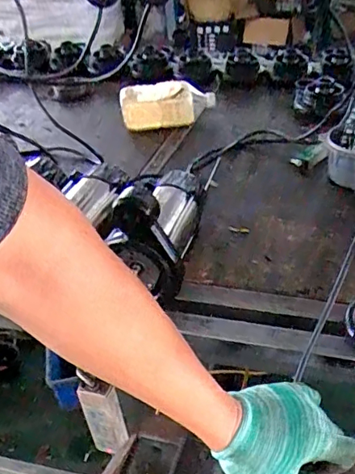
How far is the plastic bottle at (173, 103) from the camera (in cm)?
115.5
